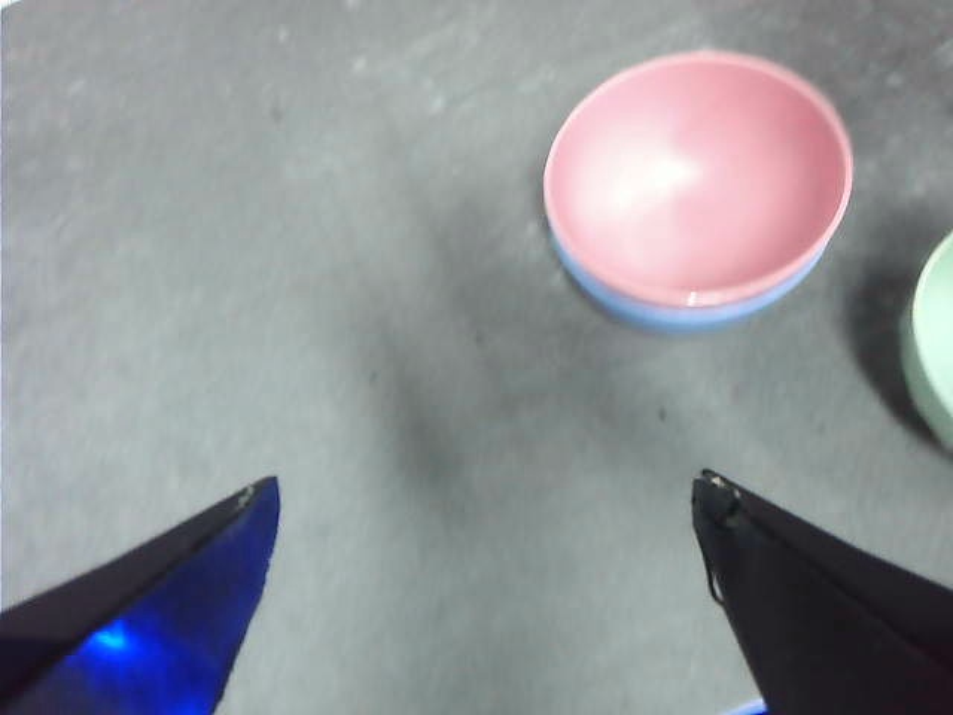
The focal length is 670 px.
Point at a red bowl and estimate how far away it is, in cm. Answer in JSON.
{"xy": [699, 170], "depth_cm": 42.6}
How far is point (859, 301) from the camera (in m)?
0.402
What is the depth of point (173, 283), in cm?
49.9
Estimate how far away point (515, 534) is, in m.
0.389
